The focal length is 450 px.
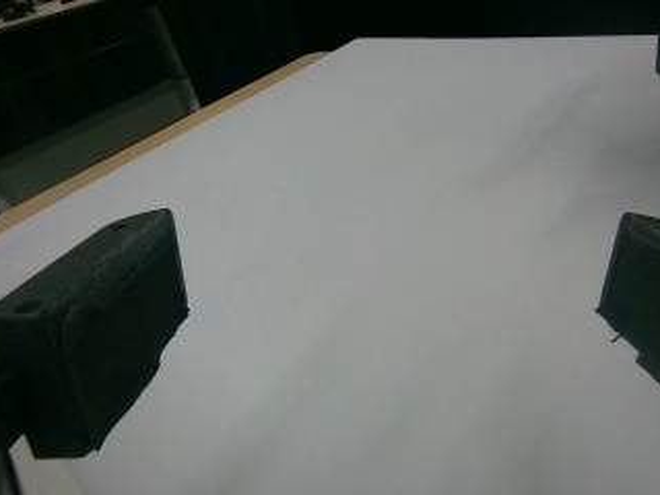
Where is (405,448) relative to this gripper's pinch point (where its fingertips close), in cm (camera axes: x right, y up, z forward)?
(1.1, -7.4, 5.7)

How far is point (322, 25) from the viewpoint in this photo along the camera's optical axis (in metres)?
1.439

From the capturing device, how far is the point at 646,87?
1.152ft

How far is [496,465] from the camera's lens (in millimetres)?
154

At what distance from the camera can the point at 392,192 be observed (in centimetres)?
30.9

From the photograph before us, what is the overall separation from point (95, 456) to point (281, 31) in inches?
104.36

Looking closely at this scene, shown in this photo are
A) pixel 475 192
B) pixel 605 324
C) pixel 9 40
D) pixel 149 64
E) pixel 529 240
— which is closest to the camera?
pixel 605 324

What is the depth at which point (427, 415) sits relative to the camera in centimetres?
17.5

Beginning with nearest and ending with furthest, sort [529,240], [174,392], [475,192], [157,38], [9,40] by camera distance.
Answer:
[174,392] → [529,240] → [475,192] → [9,40] → [157,38]

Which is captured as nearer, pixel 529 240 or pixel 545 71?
pixel 529 240

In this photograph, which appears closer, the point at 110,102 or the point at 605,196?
the point at 605,196

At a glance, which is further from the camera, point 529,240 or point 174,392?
point 529,240

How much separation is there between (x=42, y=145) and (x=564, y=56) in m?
1.653

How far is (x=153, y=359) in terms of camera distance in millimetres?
84

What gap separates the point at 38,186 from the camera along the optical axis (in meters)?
1.584

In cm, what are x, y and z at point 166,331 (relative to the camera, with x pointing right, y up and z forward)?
(-3.1, -1.6, 8.8)

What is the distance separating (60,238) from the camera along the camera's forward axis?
0.362m

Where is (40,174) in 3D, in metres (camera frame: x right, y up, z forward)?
(-0.975, 0.248, 1.574)

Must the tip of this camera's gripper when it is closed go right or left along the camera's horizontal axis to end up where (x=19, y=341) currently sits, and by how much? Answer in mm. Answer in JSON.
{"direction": "left", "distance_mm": 59}

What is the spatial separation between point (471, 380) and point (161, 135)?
1.633 ft

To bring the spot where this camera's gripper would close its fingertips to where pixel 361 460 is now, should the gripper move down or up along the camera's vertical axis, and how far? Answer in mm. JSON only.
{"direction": "down", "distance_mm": 78}

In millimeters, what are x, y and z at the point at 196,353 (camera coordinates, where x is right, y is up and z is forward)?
(-67, -54, 231)

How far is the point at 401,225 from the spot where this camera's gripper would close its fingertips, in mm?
170

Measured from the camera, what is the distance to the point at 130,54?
1.776 m

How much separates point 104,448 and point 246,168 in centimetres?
24.6

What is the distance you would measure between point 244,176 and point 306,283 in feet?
0.517

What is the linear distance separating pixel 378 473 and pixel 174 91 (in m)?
1.878
